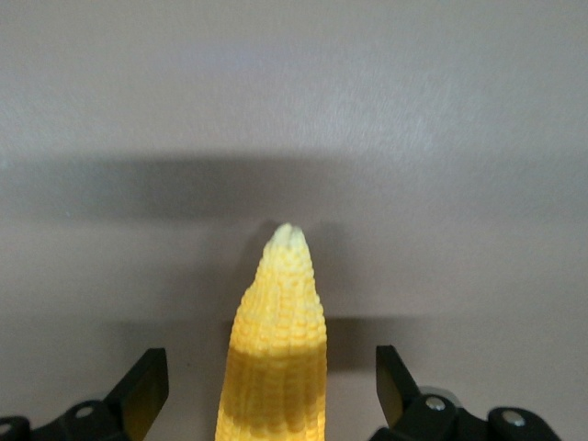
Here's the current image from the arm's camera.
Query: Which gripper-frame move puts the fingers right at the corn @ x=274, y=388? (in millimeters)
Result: Right 2 millimeters; down 2 millimeters; back 27 millimeters
